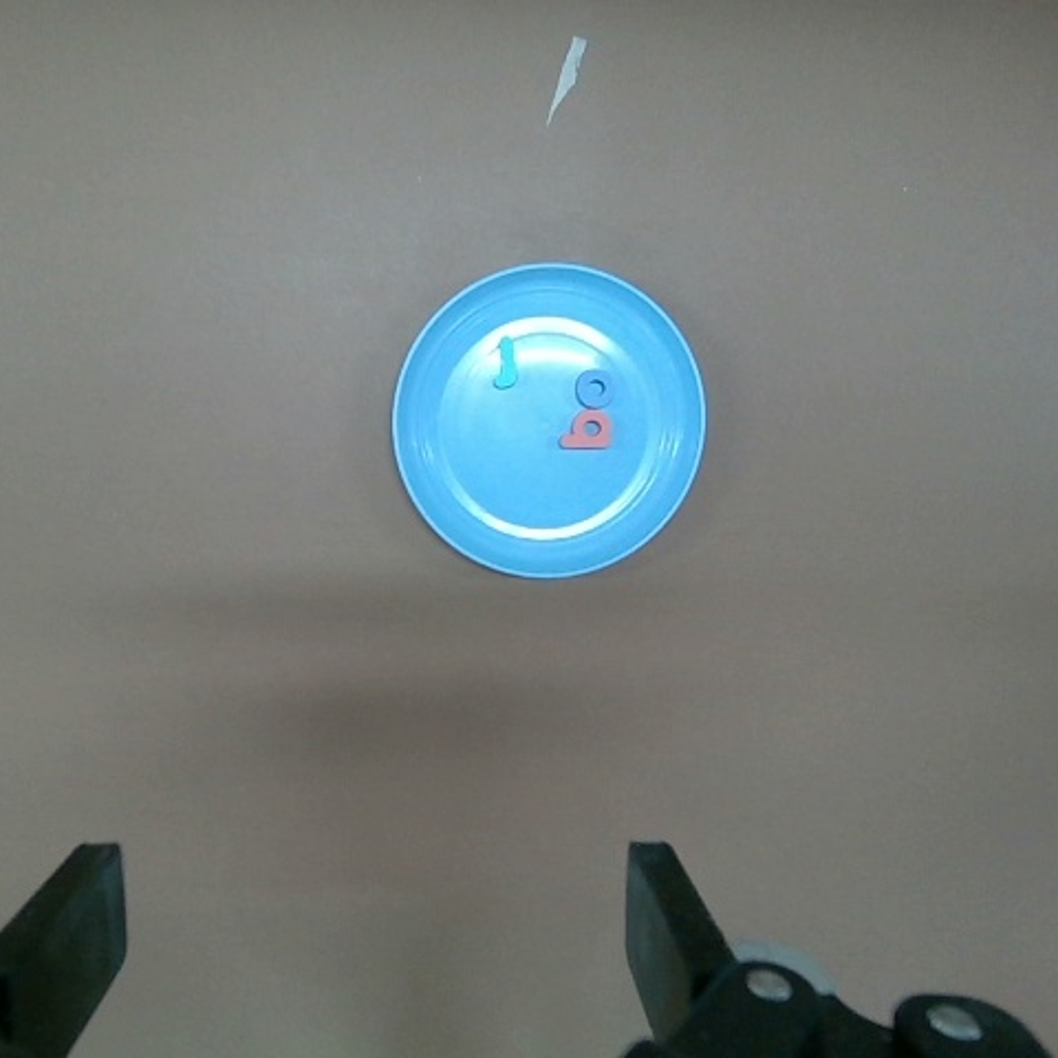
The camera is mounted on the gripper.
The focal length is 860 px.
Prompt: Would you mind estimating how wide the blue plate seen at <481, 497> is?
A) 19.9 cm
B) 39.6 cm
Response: A) 19.9 cm

